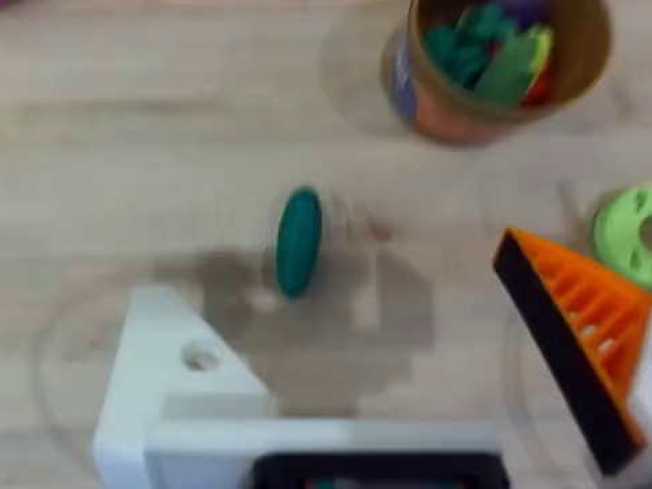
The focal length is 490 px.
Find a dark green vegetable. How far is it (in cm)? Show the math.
Position in the image: (296, 243)
Edge pixels: (288, 297), (307, 186)
Span in the image = sqrt((307 - 288)^2 + (297 - 186)^2) = 113 px
Actual span ≈ 8.8 cm
Distance from the camera = focal length * actual span / span in the image = 490 * 8.8 / 113 = 38.2 cm
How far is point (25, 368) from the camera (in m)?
0.398
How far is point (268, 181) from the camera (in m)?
0.445
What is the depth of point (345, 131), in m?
0.460
